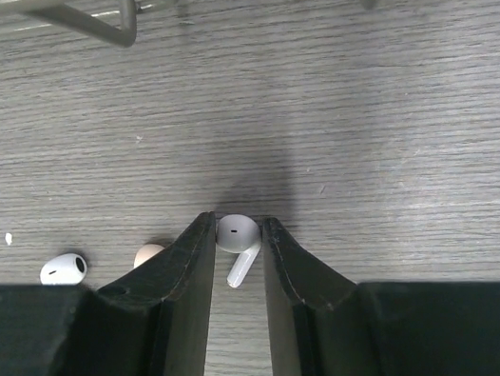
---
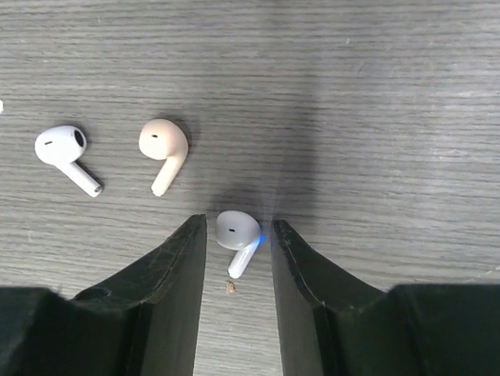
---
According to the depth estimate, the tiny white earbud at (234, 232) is 14.6 cm from the camera.
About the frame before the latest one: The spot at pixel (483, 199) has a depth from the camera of 13.8 cm.
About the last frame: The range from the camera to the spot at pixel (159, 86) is 13.7 cm.
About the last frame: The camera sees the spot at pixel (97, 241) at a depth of 16.6 cm.
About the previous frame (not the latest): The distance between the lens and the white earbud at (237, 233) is 14.5 cm.
